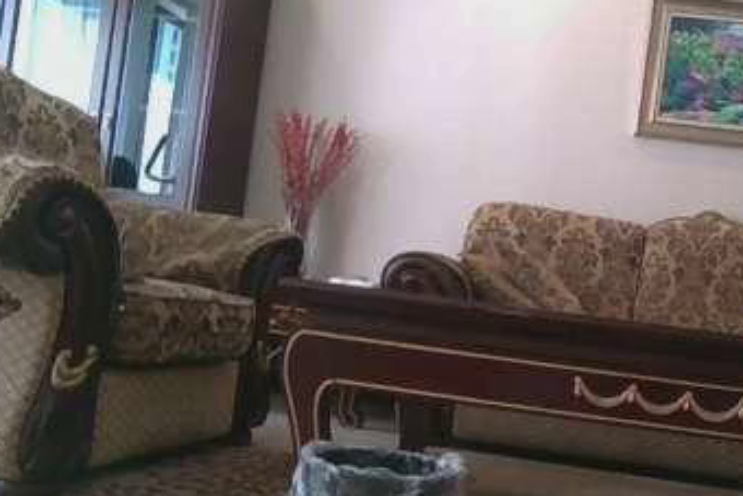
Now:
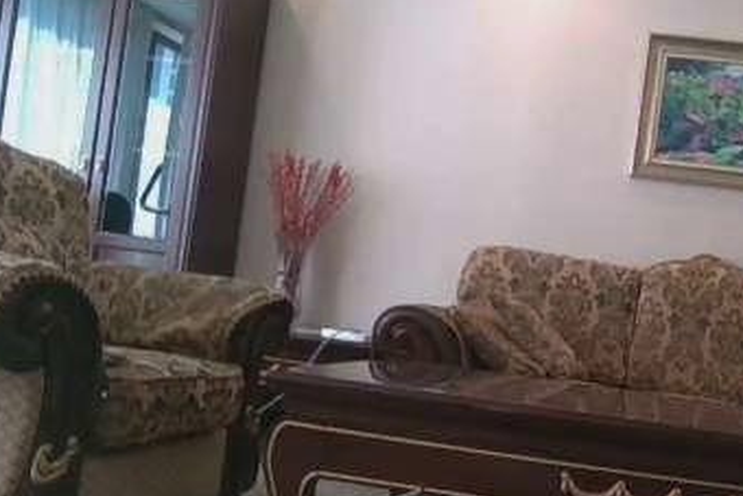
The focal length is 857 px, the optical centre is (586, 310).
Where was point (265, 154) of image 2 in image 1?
[271, 115]
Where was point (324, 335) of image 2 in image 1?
[333, 282]
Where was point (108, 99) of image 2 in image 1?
[115, 61]
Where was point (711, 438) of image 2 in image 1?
[722, 340]
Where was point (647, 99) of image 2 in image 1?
[651, 59]
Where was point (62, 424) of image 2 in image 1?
[81, 333]
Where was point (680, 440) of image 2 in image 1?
[692, 342]
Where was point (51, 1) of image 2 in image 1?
out of view
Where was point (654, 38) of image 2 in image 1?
out of view
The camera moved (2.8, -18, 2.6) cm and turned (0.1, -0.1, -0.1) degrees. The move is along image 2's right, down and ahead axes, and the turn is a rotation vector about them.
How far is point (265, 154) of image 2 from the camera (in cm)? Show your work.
Same point in image 1: (271, 115)
Lens distortion: small
With the camera's turn undone = (271, 115) rotated by (-0.1, 0.1, 0.1) degrees = (273, 116)
Shift in y = 116 - 154 = -38 px
Pixels from centre = 116 - 310 = -194 px
Depth = (focal length * move down - pixels from centre * move ahead) / shift = (857 * (-18) - (-194) * 2.6) / (-38) = (-15426 - (-504.4)) / (-38) = -14921.6 / (-38) = 392.7 cm
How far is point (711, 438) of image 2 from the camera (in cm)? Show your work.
Same point in image 1: (722, 340)
Lens distortion: small
With the camera's turn undone = (722, 340) rotated by (-0.1, 0.1, 0.1) degrees = (723, 342)
Shift in y = 342 - 438 = -96 px
Pixels from centre = 342 - 310 = 32 px
Depth = (focal length * move down - pixels from centre * move ahead) / shift = (857 * (-18) - 32 * 2.6) / (-96) = (-15426 - 83.2) / (-96) = -15509.2 / (-96) = 161.6 cm
